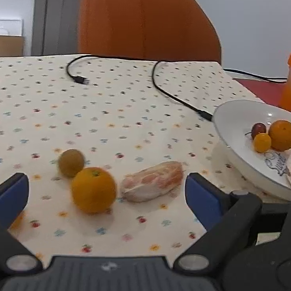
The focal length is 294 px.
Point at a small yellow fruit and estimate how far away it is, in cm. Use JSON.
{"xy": [262, 142], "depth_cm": 33.3}
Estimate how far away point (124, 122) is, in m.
0.372
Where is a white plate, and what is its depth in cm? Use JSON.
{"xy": [238, 136], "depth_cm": 35.9}
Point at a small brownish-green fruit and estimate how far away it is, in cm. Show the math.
Pixel: (71, 163)
Opposite edges: (59, 173), (81, 152)
Size in pixels = sqrt((81 - 59)^2 + (173 - 152)^2) = 30 px
Real size ≈ 2.9 cm
Distance = focal length * real size / size in pixels = 294 * 2.9 / 30 = 28.4 cm
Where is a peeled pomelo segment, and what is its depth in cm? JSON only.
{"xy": [152, 180], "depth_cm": 25.4}
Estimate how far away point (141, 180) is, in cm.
25.7
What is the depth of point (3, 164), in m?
0.272
